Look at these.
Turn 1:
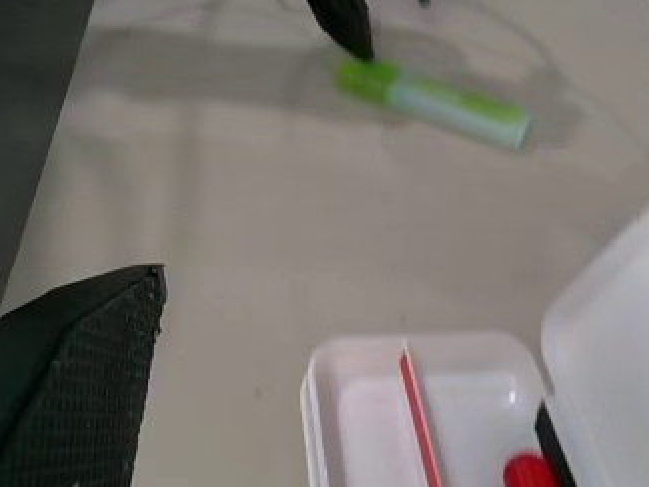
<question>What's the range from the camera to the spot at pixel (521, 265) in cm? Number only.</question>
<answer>34.9</answer>
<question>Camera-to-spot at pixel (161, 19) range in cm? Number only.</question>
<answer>46.4</answer>
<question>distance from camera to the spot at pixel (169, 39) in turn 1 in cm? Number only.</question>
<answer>45.1</answer>
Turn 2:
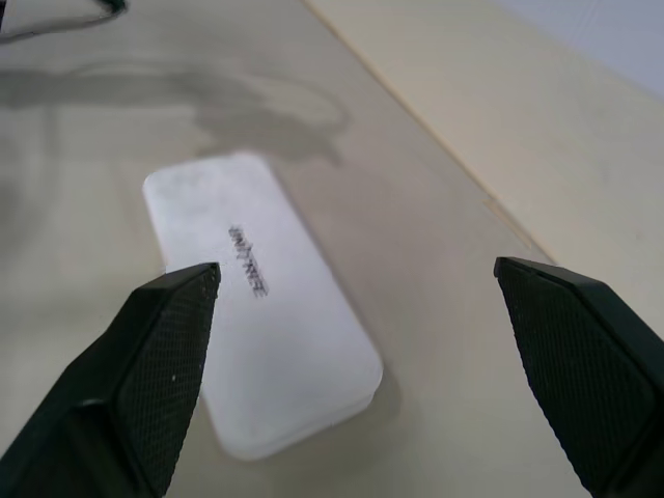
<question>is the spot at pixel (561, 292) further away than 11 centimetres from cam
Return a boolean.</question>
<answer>false</answer>
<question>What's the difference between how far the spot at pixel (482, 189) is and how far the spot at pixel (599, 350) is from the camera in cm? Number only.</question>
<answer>29.7</answer>
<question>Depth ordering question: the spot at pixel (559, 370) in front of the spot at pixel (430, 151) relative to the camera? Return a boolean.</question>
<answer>true</answer>
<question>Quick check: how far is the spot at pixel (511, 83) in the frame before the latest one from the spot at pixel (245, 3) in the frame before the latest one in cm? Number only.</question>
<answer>17.0</answer>
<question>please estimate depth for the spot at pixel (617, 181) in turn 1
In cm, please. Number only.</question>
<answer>40.0</answer>
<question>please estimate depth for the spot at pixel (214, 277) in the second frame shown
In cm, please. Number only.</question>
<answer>10.0</answer>
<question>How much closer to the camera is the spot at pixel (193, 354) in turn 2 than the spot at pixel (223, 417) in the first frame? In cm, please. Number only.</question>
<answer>20.2</answer>
